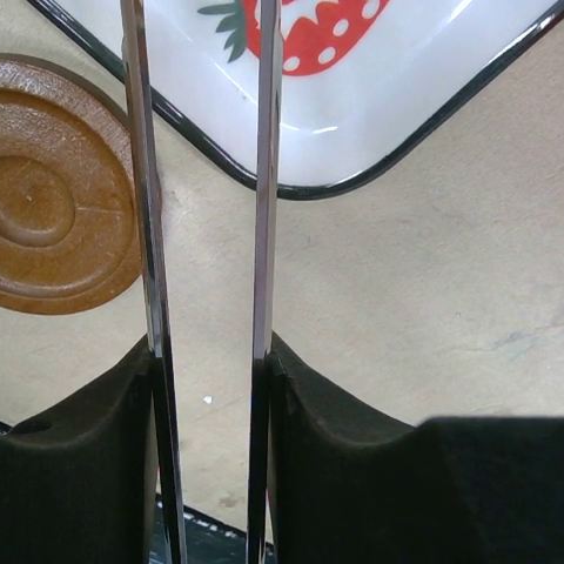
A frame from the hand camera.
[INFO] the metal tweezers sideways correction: left: 1.0 centimetres
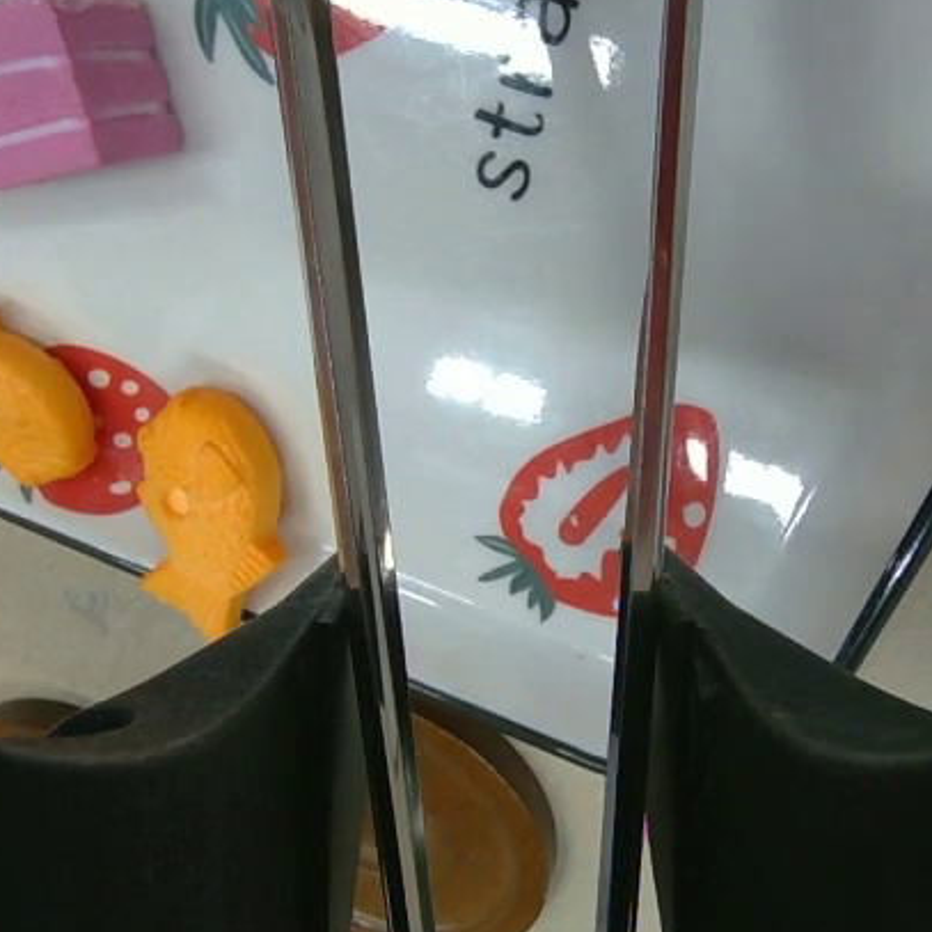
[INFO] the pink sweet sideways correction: left: 9.0 centimetres
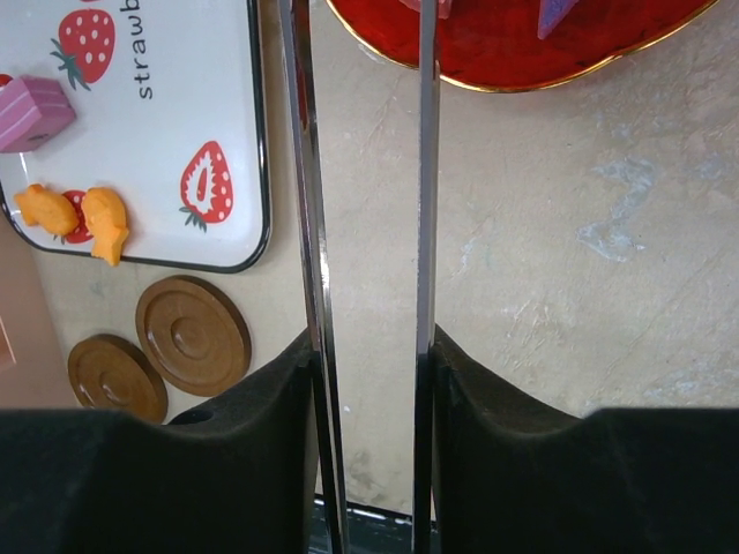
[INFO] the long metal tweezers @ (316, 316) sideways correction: left: 1.4 centimetres
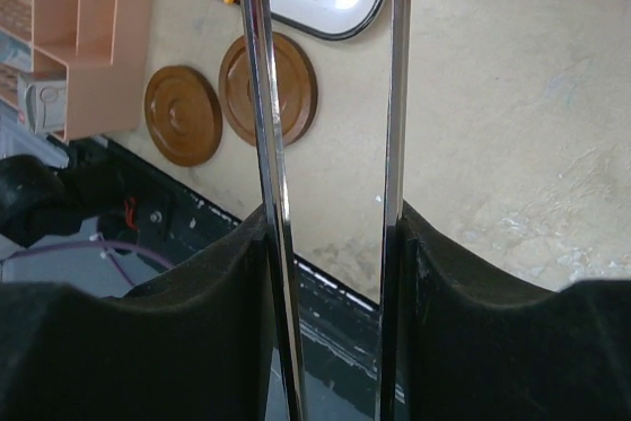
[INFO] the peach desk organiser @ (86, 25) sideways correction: left: 25.9 centimetres
